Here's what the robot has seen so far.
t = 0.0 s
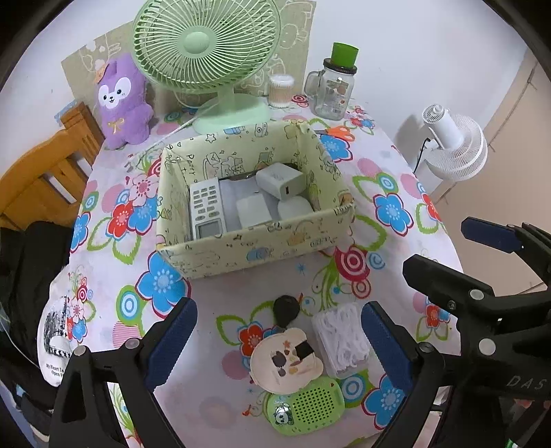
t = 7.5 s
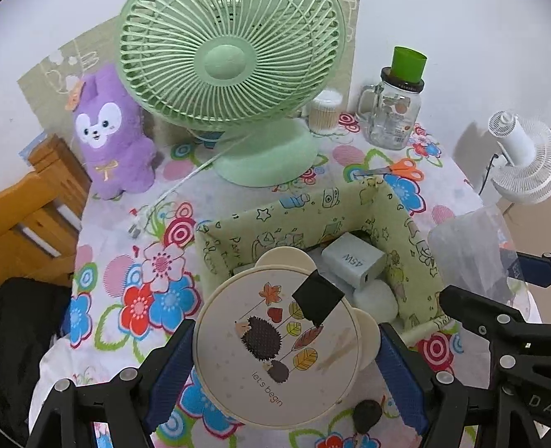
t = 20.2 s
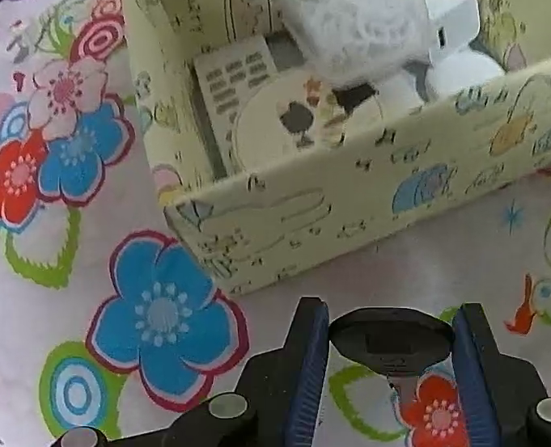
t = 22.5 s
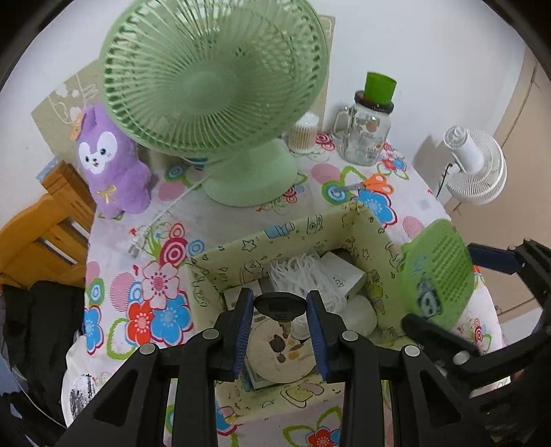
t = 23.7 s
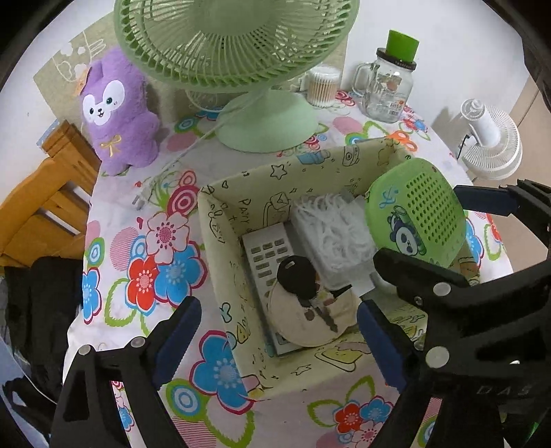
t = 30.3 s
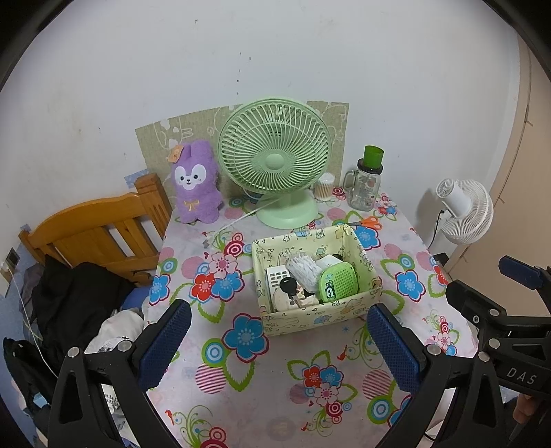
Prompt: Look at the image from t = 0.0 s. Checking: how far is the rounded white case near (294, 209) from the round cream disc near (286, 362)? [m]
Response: 0.191 m

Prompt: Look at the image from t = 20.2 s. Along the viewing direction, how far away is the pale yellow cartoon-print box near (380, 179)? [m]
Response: 0.178 m

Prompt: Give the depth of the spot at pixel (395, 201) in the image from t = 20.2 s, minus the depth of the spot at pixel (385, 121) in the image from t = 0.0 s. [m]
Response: -0.420 m

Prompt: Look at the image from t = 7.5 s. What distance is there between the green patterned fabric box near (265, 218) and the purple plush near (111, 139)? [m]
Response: 0.280 m

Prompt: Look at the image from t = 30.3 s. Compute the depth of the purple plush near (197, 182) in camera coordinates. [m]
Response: 0.499 m

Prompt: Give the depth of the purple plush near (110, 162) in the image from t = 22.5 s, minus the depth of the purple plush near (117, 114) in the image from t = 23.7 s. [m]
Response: 0.040 m

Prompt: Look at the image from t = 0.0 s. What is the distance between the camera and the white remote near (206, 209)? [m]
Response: 0.267 m

